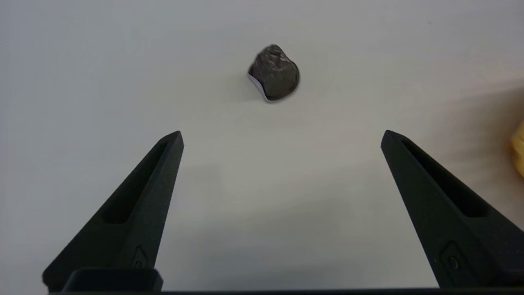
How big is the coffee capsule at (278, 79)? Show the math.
Real span ≈ 3.6 cm
Opposite edges: (256, 55), (291, 94)
Apparent span = sqrt((291 - 256)^2 + (94 - 55)^2) = 52 px
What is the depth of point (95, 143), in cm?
17.7
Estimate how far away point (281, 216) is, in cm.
17.0
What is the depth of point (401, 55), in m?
0.198
